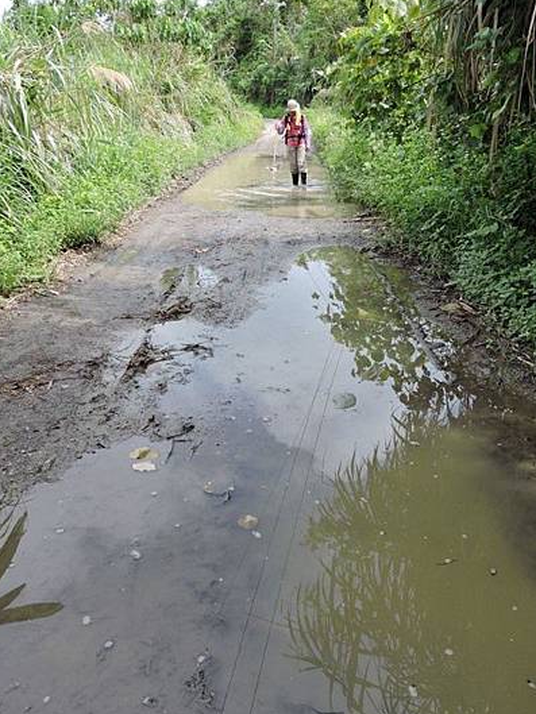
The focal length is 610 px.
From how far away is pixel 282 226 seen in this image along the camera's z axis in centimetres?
858

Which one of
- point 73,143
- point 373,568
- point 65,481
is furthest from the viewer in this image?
point 73,143

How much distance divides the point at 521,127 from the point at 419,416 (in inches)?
125

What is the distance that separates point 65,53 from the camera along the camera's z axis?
29.4 ft

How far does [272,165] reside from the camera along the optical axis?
1601 cm

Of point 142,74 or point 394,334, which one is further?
point 142,74

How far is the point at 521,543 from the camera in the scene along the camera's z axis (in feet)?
8.62

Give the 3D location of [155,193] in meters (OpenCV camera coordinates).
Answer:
(-1.94, -2.83, 10.54)

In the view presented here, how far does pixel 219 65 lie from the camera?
21822 millimetres

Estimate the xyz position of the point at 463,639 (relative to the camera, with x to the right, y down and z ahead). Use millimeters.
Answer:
(706, 1018, 2196)

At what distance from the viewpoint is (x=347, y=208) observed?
974 centimetres

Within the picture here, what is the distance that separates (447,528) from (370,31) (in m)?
6.98

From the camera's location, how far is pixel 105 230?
24.7 ft

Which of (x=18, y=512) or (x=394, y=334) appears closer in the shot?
(x=18, y=512)

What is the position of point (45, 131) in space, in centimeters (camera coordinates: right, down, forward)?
(-289, -293, 790)

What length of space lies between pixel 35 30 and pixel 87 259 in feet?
14.9

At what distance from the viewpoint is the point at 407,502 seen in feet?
9.61

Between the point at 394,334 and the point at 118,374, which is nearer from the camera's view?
the point at 118,374

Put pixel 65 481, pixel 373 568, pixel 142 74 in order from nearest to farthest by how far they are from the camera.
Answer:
1. pixel 373 568
2. pixel 65 481
3. pixel 142 74

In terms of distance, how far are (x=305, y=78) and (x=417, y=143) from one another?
3107 centimetres

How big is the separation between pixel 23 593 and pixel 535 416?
2863 millimetres

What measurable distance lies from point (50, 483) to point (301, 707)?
5.51ft

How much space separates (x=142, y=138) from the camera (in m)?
12.3
